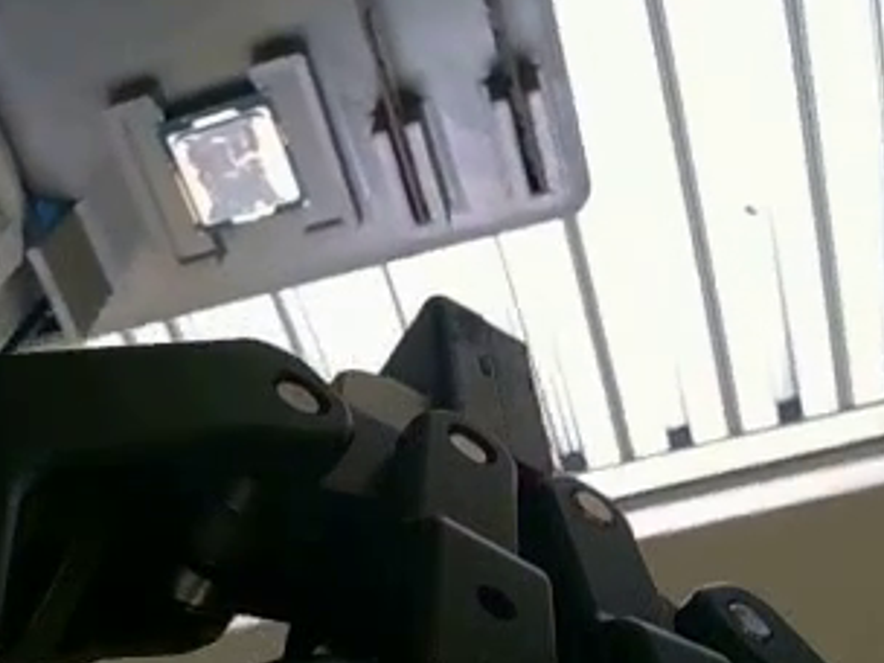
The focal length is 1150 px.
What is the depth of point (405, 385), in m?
0.150
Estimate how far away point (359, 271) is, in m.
0.386
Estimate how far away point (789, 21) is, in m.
0.343
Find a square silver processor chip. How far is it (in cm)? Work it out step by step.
Position in the image: (234, 161)
Endpoints: (215, 111), (251, 222)
Apparent size = √((251 - 215)² + (222 - 111)²) = 117 px
Real size ≈ 3.5 cm
Depth = focal length × real size / apparent size = 1150 × 3.5 / 117 = 34.4 cm
